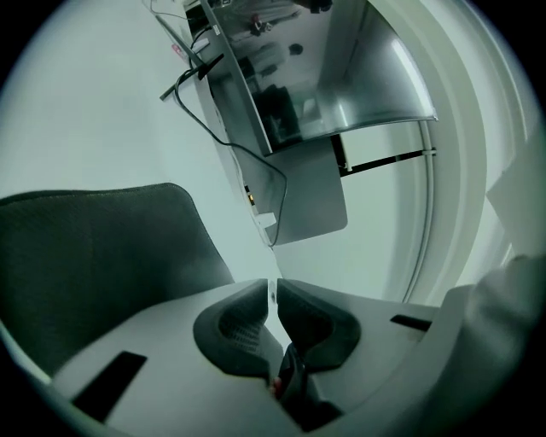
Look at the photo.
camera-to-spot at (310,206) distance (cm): 35
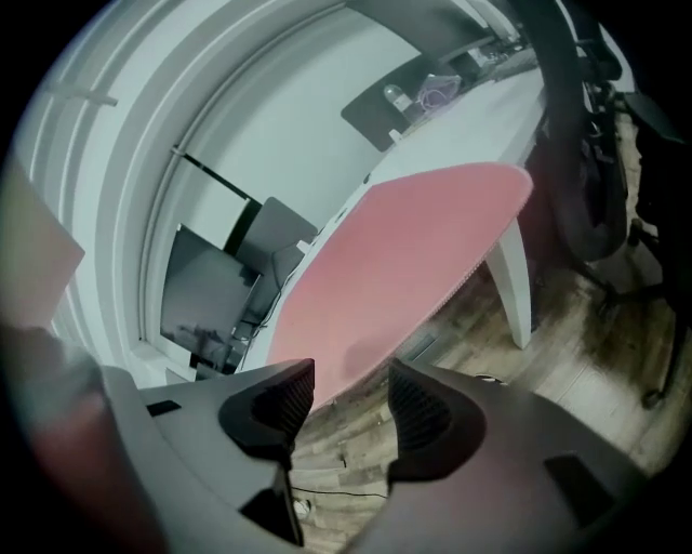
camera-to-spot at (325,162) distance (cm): 79
